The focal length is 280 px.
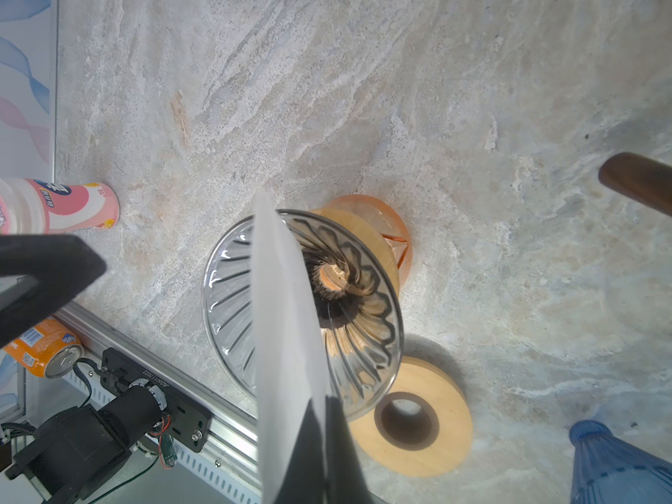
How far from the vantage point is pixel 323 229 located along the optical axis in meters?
0.134

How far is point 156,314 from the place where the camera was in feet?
1.249

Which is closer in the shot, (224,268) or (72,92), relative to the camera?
(224,268)

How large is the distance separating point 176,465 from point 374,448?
0.334 meters

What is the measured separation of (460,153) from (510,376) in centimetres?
19.8

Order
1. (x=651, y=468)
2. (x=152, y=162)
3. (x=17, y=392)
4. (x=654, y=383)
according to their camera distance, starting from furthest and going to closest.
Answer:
(x=17, y=392) > (x=152, y=162) > (x=654, y=383) > (x=651, y=468)

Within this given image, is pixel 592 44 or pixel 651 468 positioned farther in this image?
pixel 592 44

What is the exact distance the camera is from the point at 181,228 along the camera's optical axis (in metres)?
0.341

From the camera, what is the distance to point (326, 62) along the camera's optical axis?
0.260 meters

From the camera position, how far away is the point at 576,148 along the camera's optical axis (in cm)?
22.5

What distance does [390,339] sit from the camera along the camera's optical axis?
134mm

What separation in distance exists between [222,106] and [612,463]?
0.427 metres

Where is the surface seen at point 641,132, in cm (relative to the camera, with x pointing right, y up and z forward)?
(21.9, 8.1, 21.4)

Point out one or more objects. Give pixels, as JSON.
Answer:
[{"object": "filter", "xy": [287, 326]}, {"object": "dripper", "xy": [360, 305]}]

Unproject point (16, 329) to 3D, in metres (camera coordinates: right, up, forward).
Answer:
(-0.095, -0.022, 0.079)

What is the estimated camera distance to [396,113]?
0.253m

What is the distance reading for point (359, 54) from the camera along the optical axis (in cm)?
25.1

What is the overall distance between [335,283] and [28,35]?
54.2 centimetres
